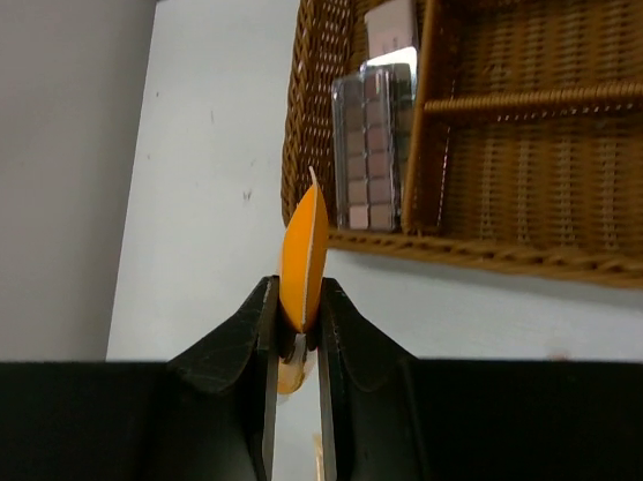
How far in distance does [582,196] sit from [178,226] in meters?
0.472

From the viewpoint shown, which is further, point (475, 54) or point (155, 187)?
point (155, 187)

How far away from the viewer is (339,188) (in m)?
0.393

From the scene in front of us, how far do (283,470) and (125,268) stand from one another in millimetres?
400

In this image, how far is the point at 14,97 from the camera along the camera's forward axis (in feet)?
2.051

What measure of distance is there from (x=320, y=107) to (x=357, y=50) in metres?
0.068

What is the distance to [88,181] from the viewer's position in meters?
0.722

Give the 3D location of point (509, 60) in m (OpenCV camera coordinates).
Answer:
(0.137, -0.132, 0.333)

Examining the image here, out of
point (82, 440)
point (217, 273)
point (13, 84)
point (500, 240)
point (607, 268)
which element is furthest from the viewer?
point (13, 84)

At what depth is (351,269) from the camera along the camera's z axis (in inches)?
16.42

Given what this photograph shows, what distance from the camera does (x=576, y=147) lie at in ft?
0.991

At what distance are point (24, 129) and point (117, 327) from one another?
0.326 metres

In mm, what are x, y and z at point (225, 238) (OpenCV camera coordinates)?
(-114, -3, 536)

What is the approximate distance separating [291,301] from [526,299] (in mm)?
251

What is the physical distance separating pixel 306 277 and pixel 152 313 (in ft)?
1.855

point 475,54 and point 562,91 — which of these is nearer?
point 562,91

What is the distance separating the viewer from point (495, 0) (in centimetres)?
32.0

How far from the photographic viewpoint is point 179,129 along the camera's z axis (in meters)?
0.623

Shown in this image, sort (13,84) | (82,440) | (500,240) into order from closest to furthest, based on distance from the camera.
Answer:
1. (82,440)
2. (500,240)
3. (13,84)

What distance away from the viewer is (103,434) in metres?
0.030

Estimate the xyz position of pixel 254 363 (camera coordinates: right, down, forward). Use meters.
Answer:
(-0.012, 0.022, 0.082)

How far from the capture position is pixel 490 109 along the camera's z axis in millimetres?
295

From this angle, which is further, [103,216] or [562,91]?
[103,216]
